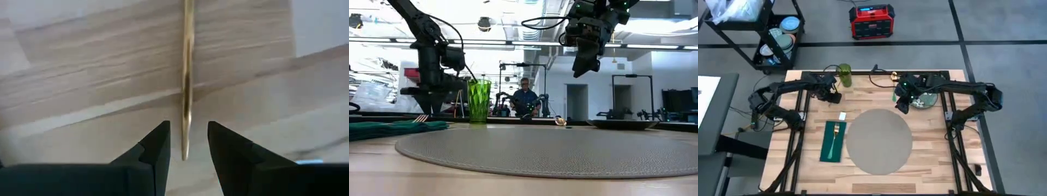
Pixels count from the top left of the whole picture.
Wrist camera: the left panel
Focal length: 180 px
The distance from the fingertips to the thin gold utensil at column 187, row 65 is 0.05 m.
